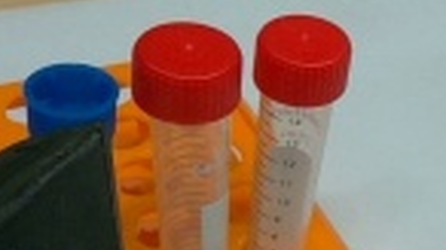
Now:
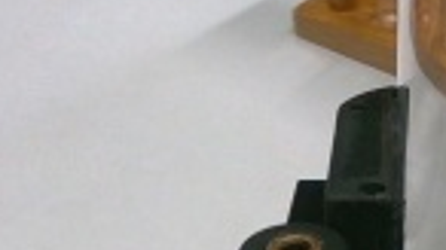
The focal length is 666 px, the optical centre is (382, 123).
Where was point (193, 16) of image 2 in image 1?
out of view
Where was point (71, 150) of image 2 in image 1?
out of view
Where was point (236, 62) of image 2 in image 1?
out of view
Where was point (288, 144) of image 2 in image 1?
out of view
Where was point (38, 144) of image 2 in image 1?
out of view
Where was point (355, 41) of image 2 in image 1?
out of view
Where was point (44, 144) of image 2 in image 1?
out of view
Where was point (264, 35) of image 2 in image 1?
out of view
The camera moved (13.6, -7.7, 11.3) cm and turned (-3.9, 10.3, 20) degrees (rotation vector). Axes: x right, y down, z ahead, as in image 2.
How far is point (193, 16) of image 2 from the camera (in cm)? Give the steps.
Match in image 1: out of view, so can't triangulate
Estimated depth ≈ 33.6 cm
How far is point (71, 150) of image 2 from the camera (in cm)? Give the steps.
Match in image 1: out of view, so can't triangulate
Estimated depth ≈ 26.1 cm
